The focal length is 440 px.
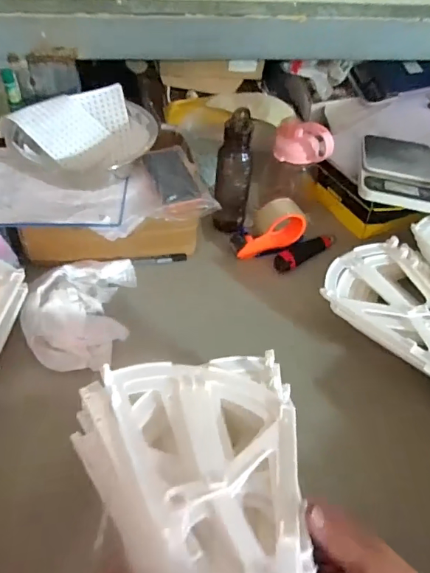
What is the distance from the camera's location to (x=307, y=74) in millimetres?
1011

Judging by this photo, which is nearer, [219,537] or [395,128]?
[219,537]

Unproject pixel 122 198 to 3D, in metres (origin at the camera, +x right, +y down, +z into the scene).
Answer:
(-0.160, -0.152, 0.753)

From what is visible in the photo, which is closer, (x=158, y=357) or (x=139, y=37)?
(x=158, y=357)

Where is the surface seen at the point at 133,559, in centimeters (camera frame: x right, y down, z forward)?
(-7.6, 25.0, 42.4)

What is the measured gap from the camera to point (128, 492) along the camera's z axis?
0.442 metres

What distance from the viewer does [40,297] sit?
707 millimetres

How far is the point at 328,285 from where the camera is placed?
72.7 centimetres

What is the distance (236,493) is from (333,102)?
34.53 inches

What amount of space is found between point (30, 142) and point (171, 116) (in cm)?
33.5

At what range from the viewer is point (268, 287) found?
0.810 metres

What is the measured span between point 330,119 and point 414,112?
186 mm

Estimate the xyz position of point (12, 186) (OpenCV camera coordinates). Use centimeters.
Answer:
(-35.1, -17.4, 74.9)

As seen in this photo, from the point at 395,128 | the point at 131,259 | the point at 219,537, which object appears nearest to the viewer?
the point at 219,537

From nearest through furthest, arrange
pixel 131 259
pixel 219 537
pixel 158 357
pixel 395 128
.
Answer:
1. pixel 219 537
2. pixel 158 357
3. pixel 131 259
4. pixel 395 128

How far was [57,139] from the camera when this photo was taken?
30.64 inches

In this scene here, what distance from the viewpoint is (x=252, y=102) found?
39.75 inches

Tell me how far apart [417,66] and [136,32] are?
2.092 feet

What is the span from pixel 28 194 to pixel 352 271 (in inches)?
22.32

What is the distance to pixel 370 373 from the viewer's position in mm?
728

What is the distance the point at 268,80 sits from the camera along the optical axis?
46.14 inches

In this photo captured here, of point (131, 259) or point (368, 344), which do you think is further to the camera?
point (131, 259)

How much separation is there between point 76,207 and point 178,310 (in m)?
0.246
